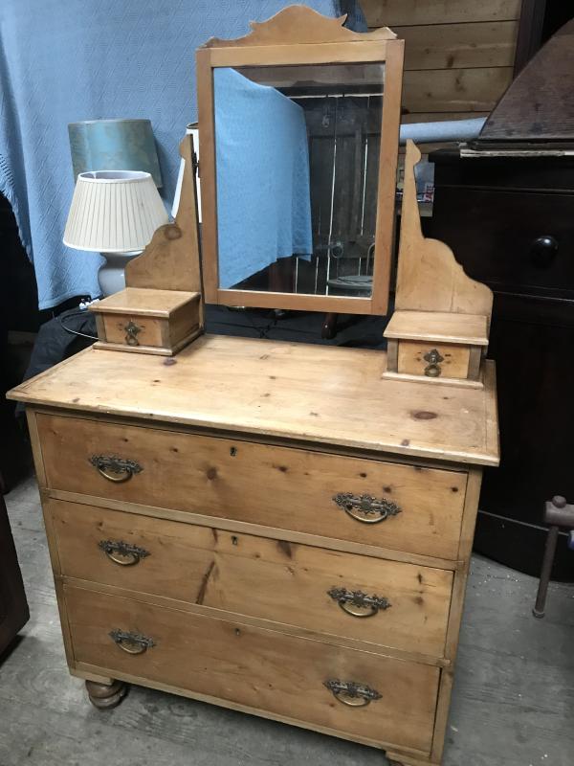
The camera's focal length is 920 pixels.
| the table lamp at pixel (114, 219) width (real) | 0.3 m |
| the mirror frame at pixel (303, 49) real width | 0.4 m |
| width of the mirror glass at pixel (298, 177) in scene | 0.4 m |
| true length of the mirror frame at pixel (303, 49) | 0.7 m |
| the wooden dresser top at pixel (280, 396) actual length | 1.0 m |
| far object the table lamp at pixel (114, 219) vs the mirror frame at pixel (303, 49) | the table lamp |
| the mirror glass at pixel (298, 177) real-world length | 0.5 m |
